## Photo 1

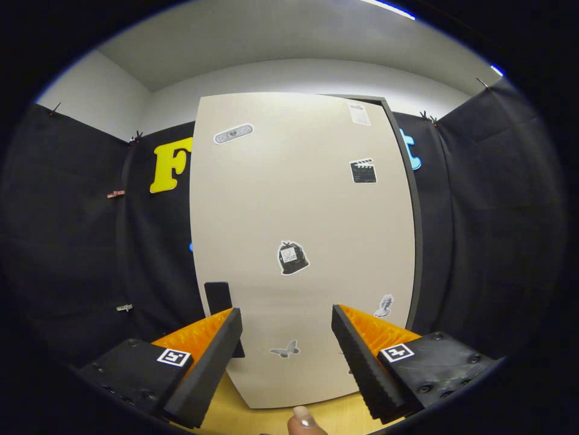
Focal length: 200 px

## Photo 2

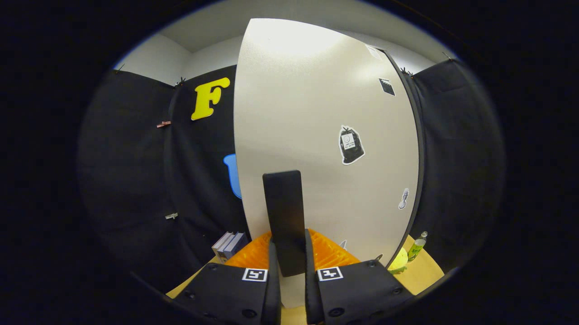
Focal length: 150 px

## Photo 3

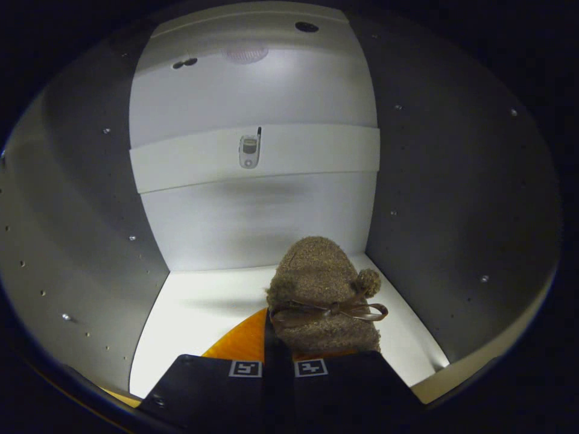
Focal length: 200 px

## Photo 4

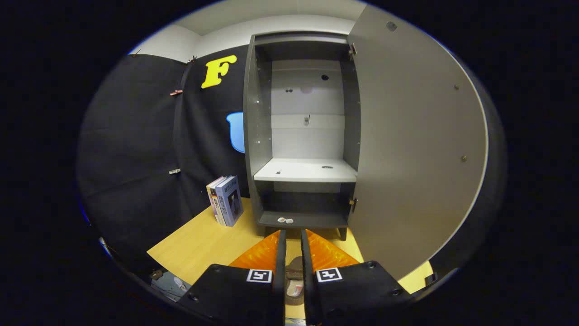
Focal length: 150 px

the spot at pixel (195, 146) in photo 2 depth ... 72.0 centimeters.
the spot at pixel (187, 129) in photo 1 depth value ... 87.0 centimeters.
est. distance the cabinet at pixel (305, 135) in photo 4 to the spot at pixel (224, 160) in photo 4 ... 52.9 centimeters.
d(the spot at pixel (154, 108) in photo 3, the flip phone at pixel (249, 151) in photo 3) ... 15.0 centimeters.
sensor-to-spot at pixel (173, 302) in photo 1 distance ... 68.9 centimeters.
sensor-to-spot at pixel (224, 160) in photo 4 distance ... 85.4 centimeters.
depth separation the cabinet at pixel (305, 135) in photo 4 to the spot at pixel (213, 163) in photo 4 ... 17.7 centimeters.
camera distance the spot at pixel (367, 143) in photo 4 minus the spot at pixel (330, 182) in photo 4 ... -34.2 centimeters.
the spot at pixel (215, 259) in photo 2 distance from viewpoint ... 52.6 centimeters.
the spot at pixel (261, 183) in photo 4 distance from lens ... 51.8 centimeters.
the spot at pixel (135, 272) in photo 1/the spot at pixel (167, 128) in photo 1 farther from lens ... The spot at pixel (167, 128) in photo 1.
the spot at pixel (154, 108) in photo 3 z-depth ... 16.6 centimeters.
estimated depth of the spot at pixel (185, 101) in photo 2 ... 69.6 centimeters.
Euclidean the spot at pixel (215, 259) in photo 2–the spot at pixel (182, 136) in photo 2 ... 82.1 centimeters.
